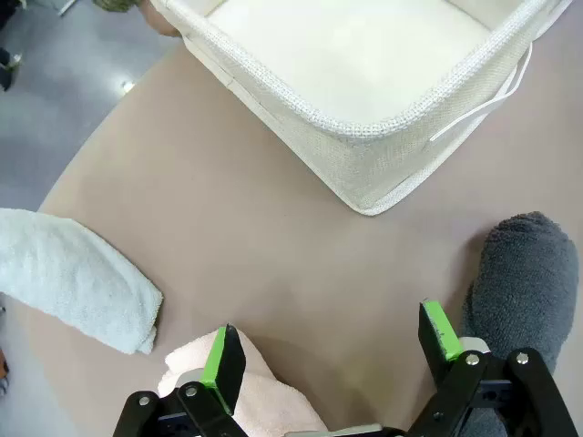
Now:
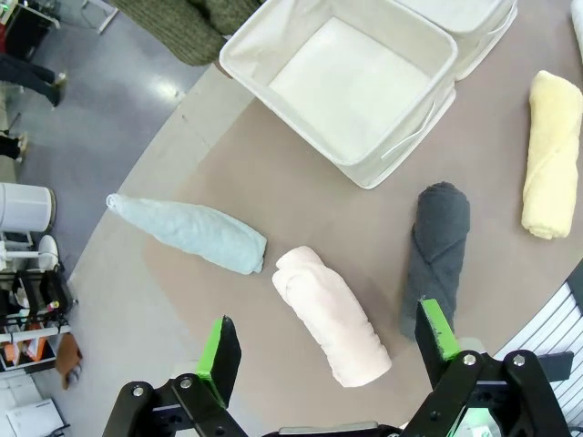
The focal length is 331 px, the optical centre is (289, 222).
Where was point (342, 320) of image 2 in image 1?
out of view
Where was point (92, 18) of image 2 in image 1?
[57, 1]
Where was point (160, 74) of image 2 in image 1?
[114, 63]
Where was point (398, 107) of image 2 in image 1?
[432, 69]
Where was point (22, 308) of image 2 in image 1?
out of view
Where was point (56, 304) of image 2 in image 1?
out of view
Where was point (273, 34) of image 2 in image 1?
out of view
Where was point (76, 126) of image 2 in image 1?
[20, 113]
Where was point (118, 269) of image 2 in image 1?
hidden
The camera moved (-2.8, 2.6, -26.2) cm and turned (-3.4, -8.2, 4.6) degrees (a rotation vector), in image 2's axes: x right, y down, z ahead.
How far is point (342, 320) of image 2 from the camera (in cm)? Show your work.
Match in image 1: out of view, so can't triangulate
Depth ~ 42.4 cm
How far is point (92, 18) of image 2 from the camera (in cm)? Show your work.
Match in image 1: (57, 1)
Lens distortion: too large to triangulate
Depth ~ 243.8 cm
